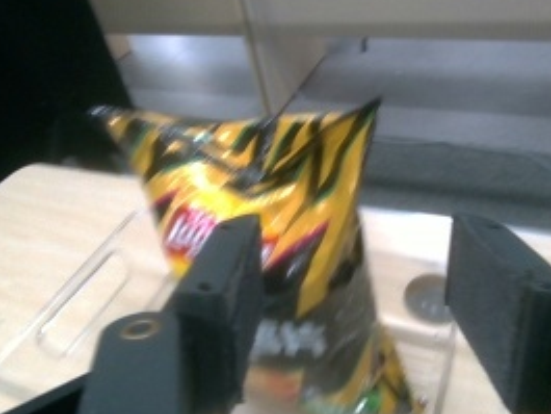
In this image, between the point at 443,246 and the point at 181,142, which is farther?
the point at 443,246

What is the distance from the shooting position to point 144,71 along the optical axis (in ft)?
7.959

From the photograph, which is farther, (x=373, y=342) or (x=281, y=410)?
(x=281, y=410)

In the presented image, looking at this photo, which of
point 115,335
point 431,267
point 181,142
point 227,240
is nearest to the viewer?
point 115,335

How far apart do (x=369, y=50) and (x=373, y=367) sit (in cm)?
208.1

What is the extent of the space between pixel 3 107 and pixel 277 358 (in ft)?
4.616

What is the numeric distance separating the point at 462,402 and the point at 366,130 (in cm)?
21.0

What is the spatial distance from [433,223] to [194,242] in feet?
0.852

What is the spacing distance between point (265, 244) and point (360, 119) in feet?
0.240

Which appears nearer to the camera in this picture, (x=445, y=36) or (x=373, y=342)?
(x=373, y=342)

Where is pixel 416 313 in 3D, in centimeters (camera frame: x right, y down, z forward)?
(10.8, 8.1, 33.4)

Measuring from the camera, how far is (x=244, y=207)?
211 millimetres

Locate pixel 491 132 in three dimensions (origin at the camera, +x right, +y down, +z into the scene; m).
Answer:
(0.750, -0.260, 1.512)

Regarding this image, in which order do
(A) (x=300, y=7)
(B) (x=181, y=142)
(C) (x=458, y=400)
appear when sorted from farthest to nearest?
(A) (x=300, y=7), (C) (x=458, y=400), (B) (x=181, y=142)

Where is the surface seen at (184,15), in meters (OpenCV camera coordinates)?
(-0.326, -0.690, 1.684)

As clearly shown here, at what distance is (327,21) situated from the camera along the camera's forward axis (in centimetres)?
148.9

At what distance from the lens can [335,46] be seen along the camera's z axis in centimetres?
219.7

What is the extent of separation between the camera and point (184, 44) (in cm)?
259.2

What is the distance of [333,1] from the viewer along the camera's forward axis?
1.425 m

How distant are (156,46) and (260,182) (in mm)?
2665

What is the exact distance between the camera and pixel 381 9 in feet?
4.540

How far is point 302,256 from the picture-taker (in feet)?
0.605

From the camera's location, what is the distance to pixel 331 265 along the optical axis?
7.14 inches
